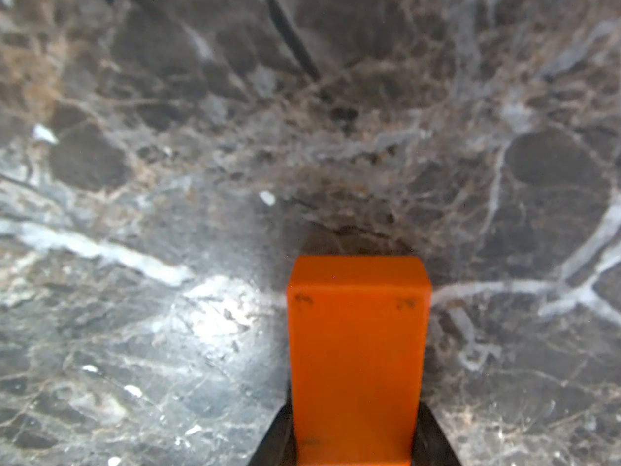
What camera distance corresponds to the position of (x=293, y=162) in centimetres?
7.1

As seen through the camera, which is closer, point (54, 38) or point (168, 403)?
point (54, 38)

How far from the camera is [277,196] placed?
0.074 m

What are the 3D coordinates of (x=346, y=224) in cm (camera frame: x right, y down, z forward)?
(0.9, -0.2, 7.5)

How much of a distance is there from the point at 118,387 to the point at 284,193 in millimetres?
71

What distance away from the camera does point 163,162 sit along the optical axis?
0.074 meters

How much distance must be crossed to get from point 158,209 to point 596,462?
14.5 cm

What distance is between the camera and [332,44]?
62mm

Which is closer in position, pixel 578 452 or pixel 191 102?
pixel 191 102

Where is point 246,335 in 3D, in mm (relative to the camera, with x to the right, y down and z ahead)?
(-16, 24, 89)

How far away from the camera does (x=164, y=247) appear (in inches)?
3.21

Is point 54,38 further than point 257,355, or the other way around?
point 257,355

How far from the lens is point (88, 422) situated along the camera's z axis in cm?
10.5

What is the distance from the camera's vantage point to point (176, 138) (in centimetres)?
7.2

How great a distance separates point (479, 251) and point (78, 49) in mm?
91

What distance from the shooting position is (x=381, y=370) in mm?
71

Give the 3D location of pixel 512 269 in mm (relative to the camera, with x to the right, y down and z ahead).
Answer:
(49, 8, 75)

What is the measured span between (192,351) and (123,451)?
1.72 inches

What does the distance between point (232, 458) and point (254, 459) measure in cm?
3.8

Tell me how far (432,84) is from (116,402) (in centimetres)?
11.2

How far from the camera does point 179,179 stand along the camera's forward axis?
0.075m
